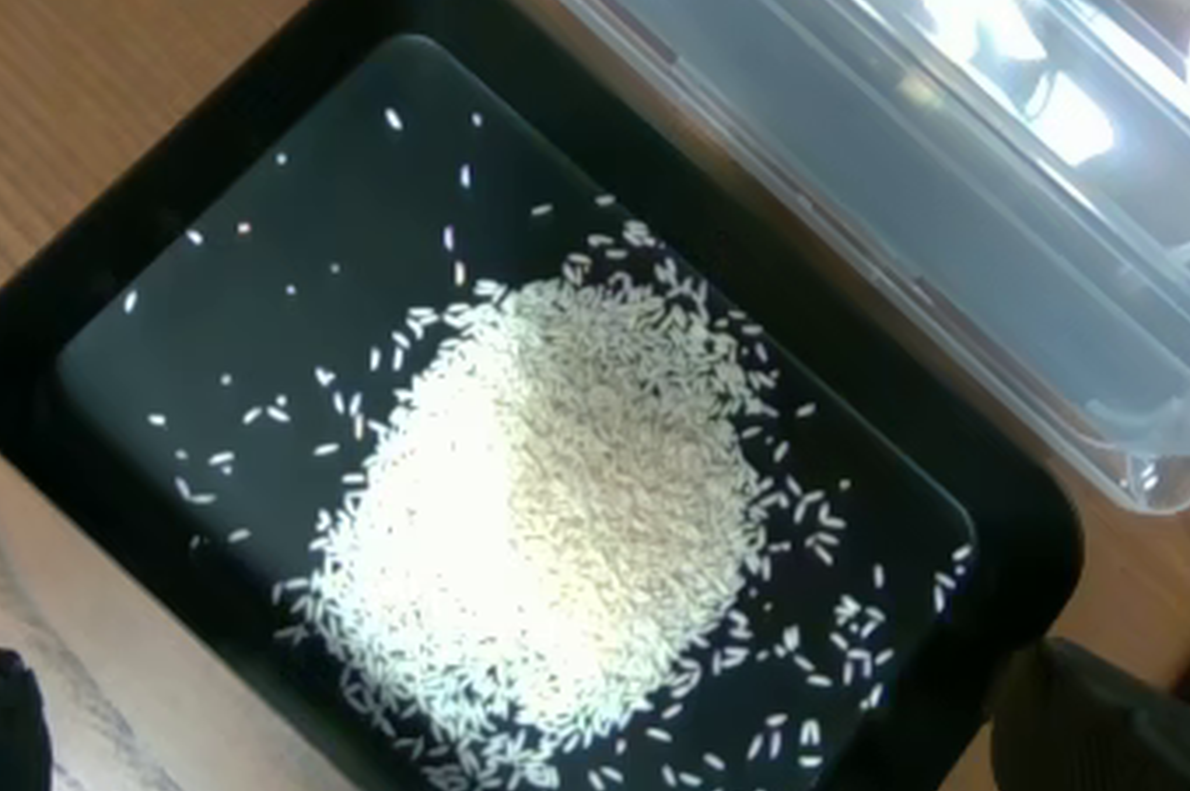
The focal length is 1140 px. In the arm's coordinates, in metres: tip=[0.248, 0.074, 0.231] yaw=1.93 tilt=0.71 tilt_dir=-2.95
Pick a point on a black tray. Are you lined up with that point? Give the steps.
Black tray: at (274, 302)
Spot straight below the gripper: (385, 621)
Error right in the image ~ -0.036 m
Error up in the image ~ 0.092 m
Image right, in the arm's axes = (cos(yaw), sin(yaw)) = (cos(1.93), sin(1.93)) = (-0.352, 0.936)
Image up, in the arm's axes = (-sin(yaw), cos(yaw)) = (-0.936, -0.352)
Move = error right * image right + error up * image up = -0.036 * (-0.352, 0.936) + 0.092 * (-0.936, -0.352) = (-0.073, -0.066) m
Target = tip + move = (0.248, 0.074) + (-0.073, -0.066) = (0.175, 0.008) m
Distance to move = sqrt((-0.073)**2 + (-0.066)**2) = 0.098 m
Lined up (within 0.02 m)? 0.098 >= 0.02, so no
